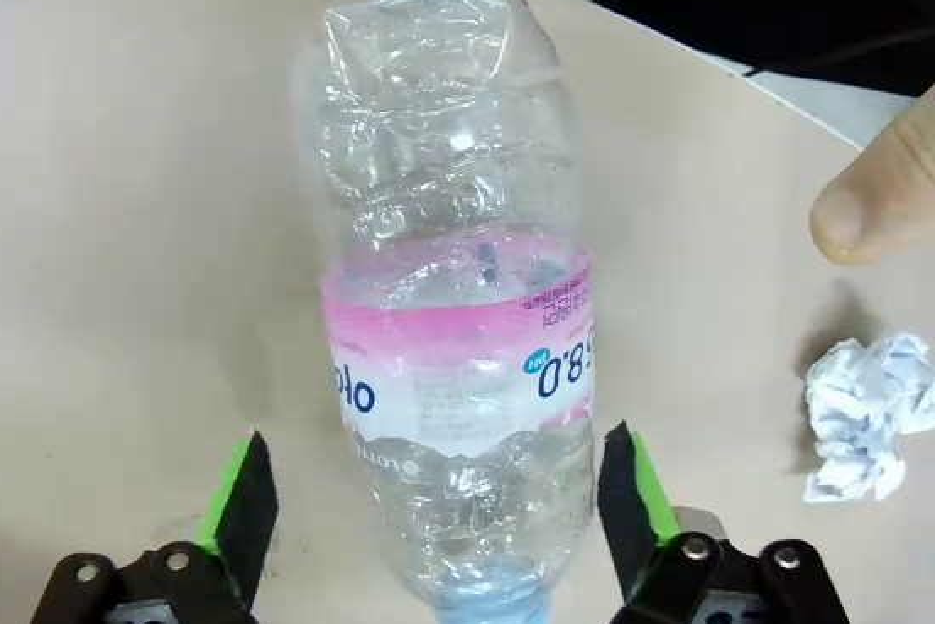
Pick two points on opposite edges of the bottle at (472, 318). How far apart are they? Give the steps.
Actual size ≈ 5.1 cm
Endpoints: (330, 340), (591, 301)
Apparent size = √((591 - 330)² + (340 - 301)²) = 264 px
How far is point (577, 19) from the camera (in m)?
0.137
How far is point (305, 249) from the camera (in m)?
0.148
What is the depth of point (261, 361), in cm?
15.6
